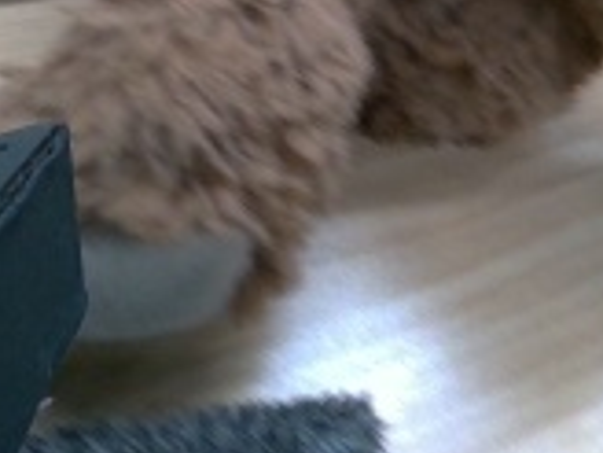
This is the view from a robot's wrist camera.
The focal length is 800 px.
1. how about the point at column 134, row 130, is it farther than 20 centimeters from the camera
Reply YES or NO.
NO
2. Of the point at column 53, row 325 and the point at column 321, row 64, which sits deeper in the scene?
point at column 321, row 64
3. distance camera the point at column 163, row 127
I need it in centimetres. Just the number.
13.3
